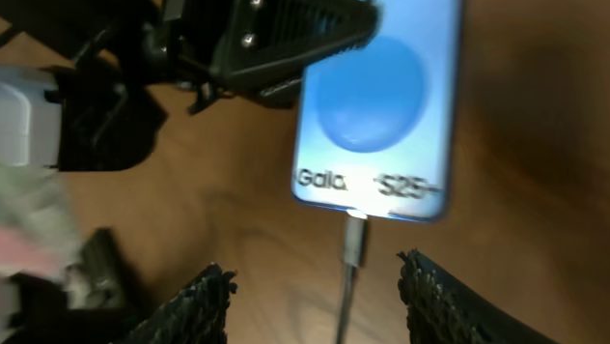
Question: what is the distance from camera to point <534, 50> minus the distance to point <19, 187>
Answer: Approximately -418 millimeters.

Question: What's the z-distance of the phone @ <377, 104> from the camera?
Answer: Approximately 135 millimeters.

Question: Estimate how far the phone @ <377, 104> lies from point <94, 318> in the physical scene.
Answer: Approximately 401 millimeters.

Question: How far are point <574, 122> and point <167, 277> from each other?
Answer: Approximately 493 millimeters.

